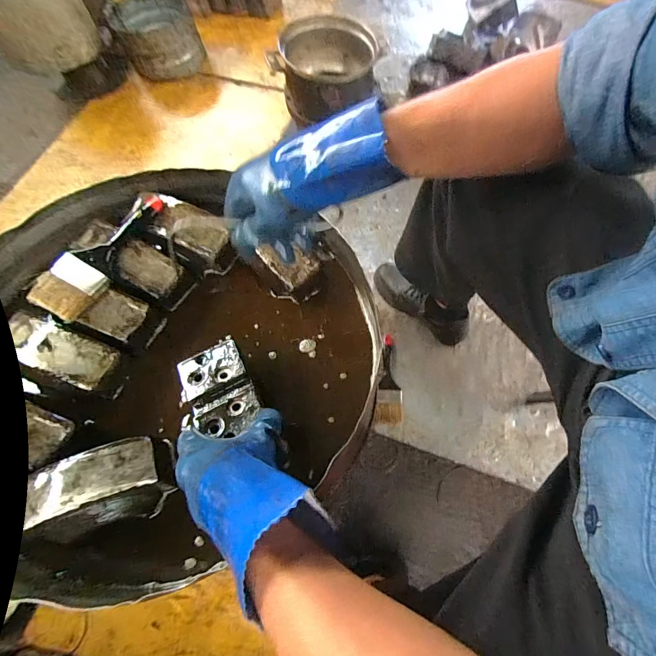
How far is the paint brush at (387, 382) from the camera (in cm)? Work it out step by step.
Opposite edges: (388, 334), (388, 426)
Actual span parallel to the image plane ≈ 21.0 cm
Span in pixels = 426 − 334 = 92 px
Focal length ≈ 360 px
Depth = focal length × actual span / span in pixels = 360 × 21.0 / 92 = 82.2 cm
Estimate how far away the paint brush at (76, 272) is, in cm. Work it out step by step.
Opposite edges: (160, 196), (45, 311)
Actual span parallel to the image plane ≈ 22.4 cm
Span in pixels = √((160 − 45)² + (311 − 196)²) = 163 px
Depth = focal length × actual span / span in pixels = 360 × 22.4 / 163 = 49.5 cm
